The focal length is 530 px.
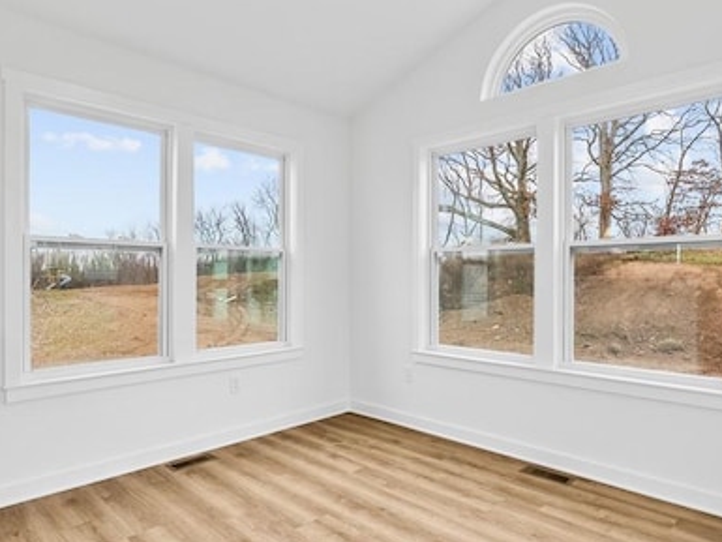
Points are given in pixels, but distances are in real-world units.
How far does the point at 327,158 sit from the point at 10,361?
2.70m

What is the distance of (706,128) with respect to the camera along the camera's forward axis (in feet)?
9.31

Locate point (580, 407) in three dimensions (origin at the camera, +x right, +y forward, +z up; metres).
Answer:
(1.34, 3.16, -0.84)

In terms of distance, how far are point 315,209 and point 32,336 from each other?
2.21 meters

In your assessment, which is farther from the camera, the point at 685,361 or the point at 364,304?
the point at 364,304

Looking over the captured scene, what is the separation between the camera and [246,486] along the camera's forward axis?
2.98m

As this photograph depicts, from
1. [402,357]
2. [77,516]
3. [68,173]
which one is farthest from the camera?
[402,357]

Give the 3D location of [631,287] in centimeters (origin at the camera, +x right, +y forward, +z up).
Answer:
(159, 307, -10)

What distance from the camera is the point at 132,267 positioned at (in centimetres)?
337

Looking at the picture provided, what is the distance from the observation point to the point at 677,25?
2833mm

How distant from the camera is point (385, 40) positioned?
12.4 feet

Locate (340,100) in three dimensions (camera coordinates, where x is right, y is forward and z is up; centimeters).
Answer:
(-16, 434, 138)

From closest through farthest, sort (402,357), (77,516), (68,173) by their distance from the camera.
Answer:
(77,516), (68,173), (402,357)

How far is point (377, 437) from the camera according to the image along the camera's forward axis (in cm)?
386

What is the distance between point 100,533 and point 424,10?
11.6ft

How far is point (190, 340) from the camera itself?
141 inches

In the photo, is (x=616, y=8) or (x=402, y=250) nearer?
(x=616, y=8)

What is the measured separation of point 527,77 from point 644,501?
2.70m

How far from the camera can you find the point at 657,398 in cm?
284

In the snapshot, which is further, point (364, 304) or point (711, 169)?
point (364, 304)

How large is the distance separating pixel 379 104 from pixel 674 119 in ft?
7.30

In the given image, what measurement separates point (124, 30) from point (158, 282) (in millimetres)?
1502

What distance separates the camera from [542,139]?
339cm
